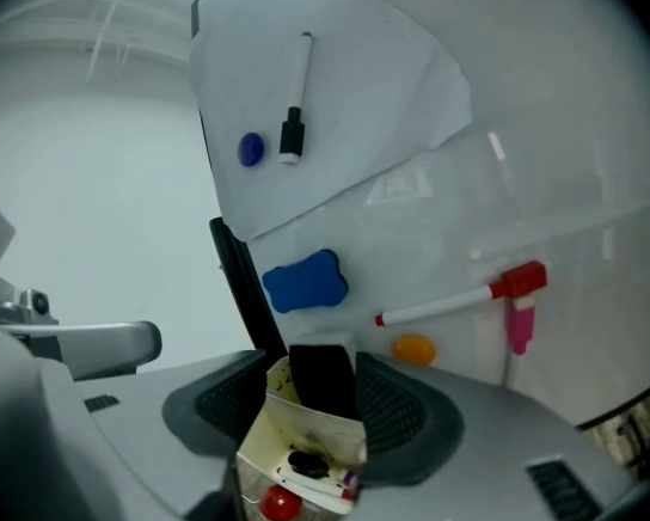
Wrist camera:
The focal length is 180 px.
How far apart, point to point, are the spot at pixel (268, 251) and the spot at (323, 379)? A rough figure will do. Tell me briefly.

Looks like 12 centimetres.

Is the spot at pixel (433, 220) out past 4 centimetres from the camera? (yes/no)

Yes.

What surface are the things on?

They are on a glossy white surface that looks like a whiteboard.

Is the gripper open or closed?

The gripper is partly open, with a white and black object between its fingers.

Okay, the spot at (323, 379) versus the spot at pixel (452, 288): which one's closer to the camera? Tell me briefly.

Pretty sure it's the spot at pixel (452, 288).

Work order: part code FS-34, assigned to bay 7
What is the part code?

FS-34

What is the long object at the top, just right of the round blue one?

Marker

